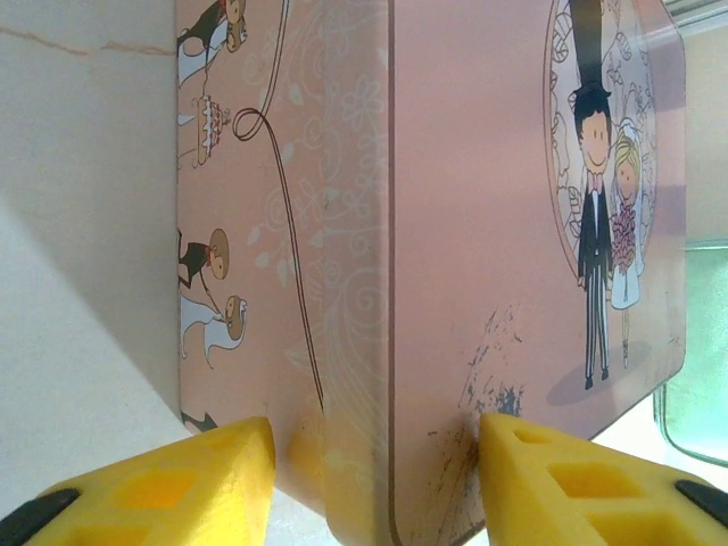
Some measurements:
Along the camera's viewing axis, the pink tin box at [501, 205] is 4 inches out.
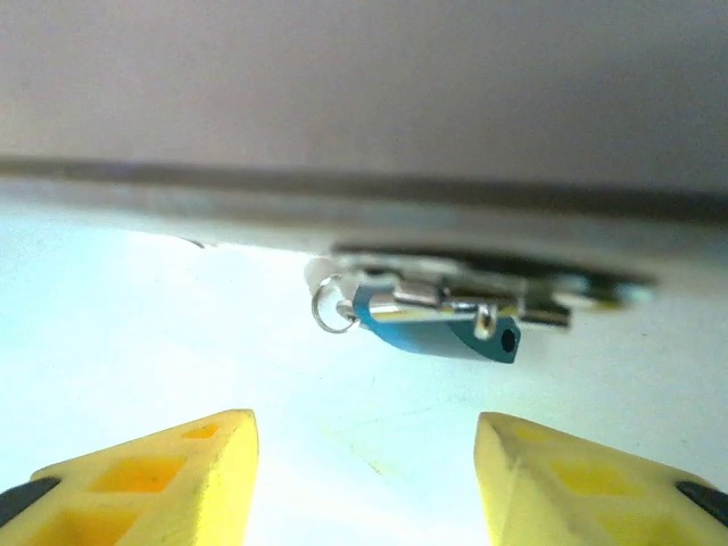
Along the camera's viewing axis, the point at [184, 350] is 5 inches out.
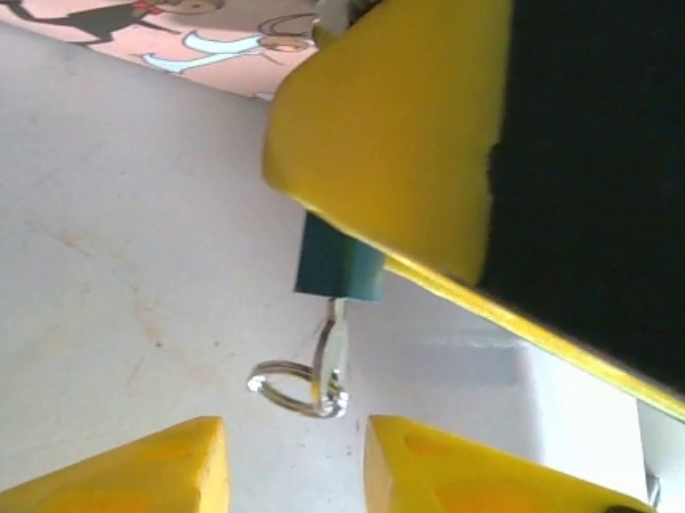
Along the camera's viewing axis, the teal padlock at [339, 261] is 3 inches out.
